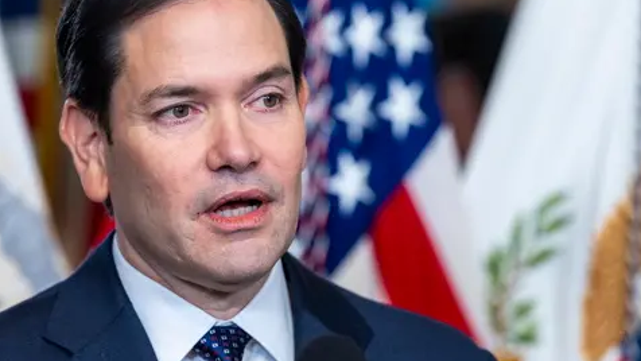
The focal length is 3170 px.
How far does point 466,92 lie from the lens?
10260 mm

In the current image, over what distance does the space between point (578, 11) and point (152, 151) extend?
3.57 m

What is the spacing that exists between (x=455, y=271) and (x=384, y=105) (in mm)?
430

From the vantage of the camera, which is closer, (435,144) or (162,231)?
(162,231)

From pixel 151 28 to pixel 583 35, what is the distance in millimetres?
3460

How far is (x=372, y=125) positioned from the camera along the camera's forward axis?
7532mm

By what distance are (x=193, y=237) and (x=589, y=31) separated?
11.5ft

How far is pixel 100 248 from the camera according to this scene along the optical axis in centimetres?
455

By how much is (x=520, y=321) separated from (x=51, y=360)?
328 centimetres

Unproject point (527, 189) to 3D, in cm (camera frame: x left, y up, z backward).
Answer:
(-49, -2, -750)

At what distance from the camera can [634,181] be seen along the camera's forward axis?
7.20m

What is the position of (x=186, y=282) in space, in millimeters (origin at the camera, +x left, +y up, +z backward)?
(182, -138, -4315)

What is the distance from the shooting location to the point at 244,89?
4.14 m

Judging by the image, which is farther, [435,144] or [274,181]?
[435,144]

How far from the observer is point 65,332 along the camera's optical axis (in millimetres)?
4319

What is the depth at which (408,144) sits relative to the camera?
7603 millimetres

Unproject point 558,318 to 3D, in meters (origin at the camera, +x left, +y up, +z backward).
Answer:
(-0.55, -0.32, -7.39)

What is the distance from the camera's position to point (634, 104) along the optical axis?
7.29 metres

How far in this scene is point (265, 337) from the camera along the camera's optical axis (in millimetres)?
4374

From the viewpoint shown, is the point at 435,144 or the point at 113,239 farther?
the point at 435,144

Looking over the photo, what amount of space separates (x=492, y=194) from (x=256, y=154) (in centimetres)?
365
